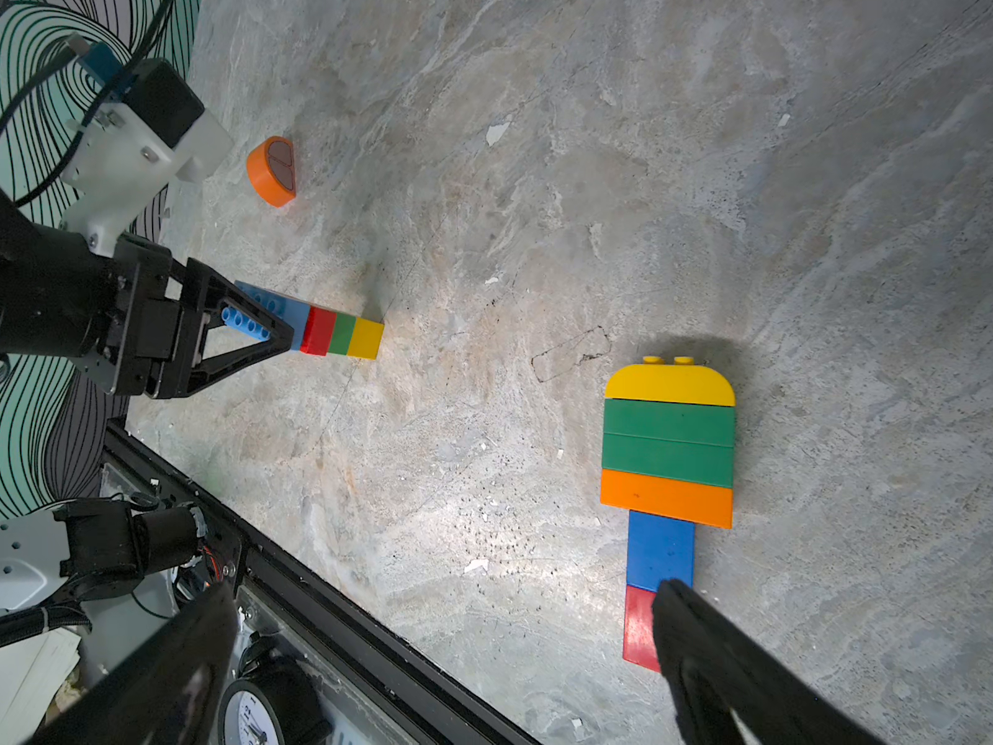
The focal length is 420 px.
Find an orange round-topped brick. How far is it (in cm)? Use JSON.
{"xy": [270, 161], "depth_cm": 44.8}
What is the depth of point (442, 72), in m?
0.372
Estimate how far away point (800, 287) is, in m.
0.228
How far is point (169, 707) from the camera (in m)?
0.079
